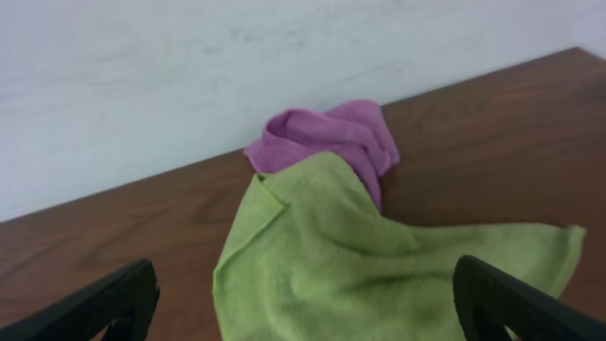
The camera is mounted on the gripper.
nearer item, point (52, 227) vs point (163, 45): Point (163, 45).
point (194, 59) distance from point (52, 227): 287 mm.
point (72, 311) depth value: 63 mm.
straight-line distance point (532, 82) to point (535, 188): 183 mm.
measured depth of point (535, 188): 298 mm.
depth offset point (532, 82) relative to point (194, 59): 62 mm.
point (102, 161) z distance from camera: 399 mm.
